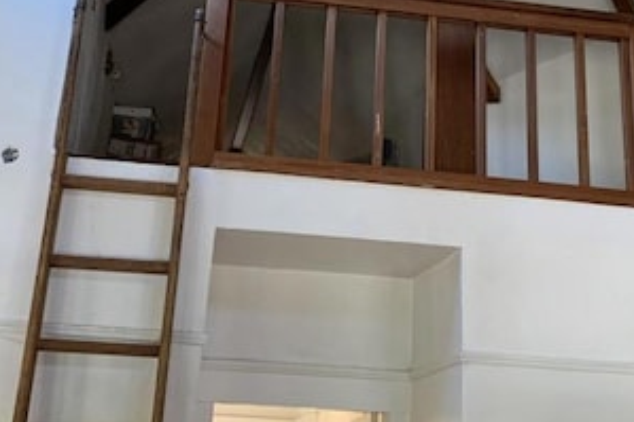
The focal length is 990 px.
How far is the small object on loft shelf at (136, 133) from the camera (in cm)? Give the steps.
Edges: (132, 106), (132, 160)
Actual span: about 30.6 cm
Apparent span = 160 - 106 = 54 px
Depth = focal length * actual span / apparent span = 990 * 30.6 / 54 = 561.0 cm
